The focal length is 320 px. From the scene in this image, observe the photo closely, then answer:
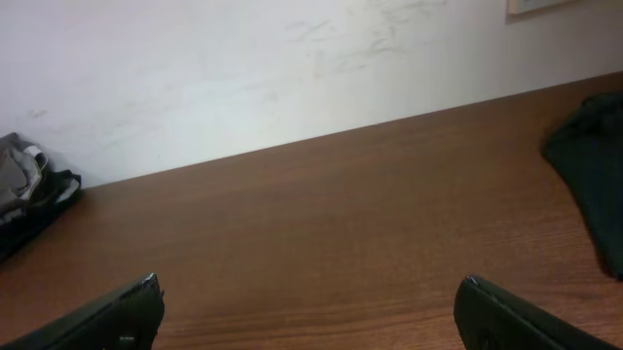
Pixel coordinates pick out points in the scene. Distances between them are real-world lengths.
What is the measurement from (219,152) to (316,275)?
0.405m

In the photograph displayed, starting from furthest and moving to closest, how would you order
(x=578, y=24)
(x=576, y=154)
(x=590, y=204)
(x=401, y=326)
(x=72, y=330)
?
(x=578, y=24) > (x=576, y=154) > (x=590, y=204) > (x=401, y=326) > (x=72, y=330)

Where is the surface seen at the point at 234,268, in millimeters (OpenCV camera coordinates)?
(-87, 110, 366)

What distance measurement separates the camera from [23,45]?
1.801 feet

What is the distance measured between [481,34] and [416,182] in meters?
0.325

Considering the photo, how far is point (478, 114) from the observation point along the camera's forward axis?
0.565 metres

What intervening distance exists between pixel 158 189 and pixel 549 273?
59.8 cm

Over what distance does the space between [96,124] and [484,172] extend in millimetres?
689

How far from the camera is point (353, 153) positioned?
21.41 inches

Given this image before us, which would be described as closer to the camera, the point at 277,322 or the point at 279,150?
the point at 277,322

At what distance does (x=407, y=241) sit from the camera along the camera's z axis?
0.341 meters

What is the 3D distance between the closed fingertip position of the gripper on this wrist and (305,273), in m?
0.250

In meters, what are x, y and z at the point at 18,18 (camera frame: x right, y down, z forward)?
(-0.489, -0.261, 0.528)

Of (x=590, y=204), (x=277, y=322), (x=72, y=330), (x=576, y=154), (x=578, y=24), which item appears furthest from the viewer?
(x=578, y=24)

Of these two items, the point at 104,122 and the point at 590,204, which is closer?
the point at 590,204

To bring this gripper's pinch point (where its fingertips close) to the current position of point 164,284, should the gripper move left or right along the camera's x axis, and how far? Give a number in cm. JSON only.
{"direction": "left", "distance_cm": 17.0}

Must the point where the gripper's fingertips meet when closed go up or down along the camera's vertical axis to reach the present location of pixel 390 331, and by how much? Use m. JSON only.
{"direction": "down", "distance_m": 0.095}

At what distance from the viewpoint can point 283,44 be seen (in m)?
0.553

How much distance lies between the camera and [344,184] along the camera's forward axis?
1.527 feet

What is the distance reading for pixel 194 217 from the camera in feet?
1.588

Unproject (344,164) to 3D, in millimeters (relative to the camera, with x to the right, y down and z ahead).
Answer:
(58, -15, 517)

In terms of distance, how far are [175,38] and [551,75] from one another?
0.689 metres

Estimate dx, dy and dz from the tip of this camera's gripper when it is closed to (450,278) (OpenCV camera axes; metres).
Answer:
(0.130, 0.061, 0.193)

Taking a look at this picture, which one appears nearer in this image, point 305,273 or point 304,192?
point 305,273

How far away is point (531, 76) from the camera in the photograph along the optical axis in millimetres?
586

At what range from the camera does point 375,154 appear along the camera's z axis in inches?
20.60

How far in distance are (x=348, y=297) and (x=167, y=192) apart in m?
0.417
